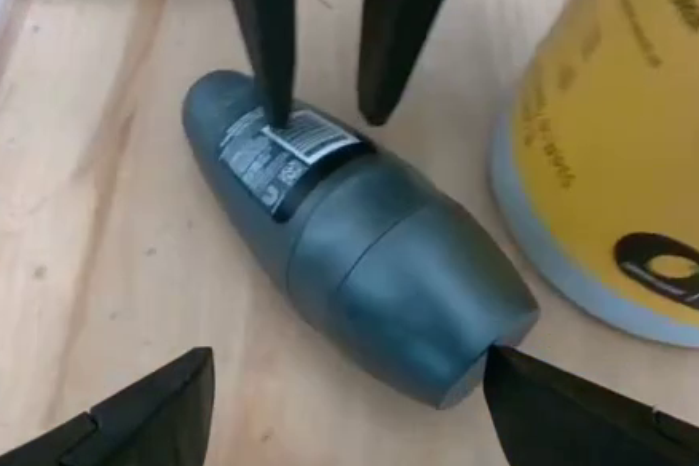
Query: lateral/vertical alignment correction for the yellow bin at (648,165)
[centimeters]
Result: 6.0 cm right / 4.1 cm up
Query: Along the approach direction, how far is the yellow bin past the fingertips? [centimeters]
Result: about 0.9 cm
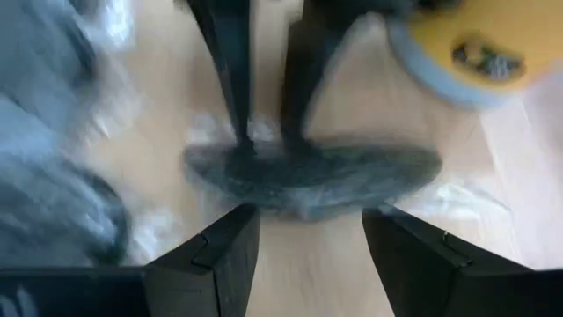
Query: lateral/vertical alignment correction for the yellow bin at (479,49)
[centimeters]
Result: 10.4 cm right / 5.8 cm up
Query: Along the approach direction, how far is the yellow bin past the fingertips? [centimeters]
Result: about 8.1 cm
